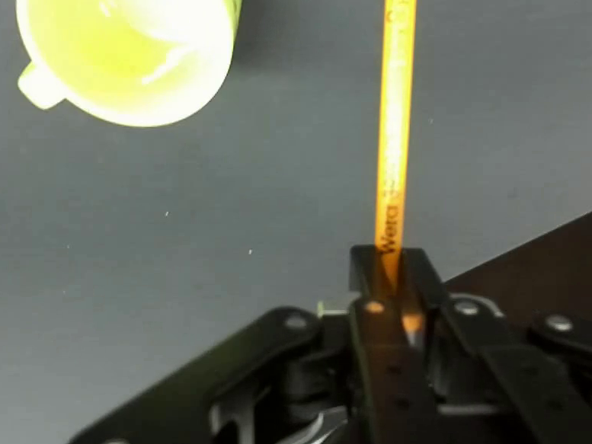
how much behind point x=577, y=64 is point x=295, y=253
4.2in.

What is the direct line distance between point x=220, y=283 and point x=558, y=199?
10.7in.

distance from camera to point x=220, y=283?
18.6in.

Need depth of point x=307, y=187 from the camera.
15.9in.

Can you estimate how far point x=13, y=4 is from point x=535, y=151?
13.4in.

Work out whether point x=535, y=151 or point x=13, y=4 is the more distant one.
Point x=535, y=151.

